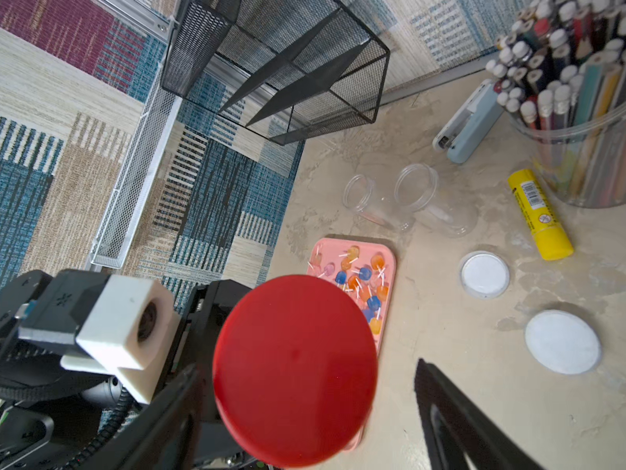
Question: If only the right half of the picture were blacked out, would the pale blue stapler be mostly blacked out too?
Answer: yes

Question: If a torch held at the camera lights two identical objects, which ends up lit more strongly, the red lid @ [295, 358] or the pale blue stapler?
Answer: the red lid

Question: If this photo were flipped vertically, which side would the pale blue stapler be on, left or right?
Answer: right

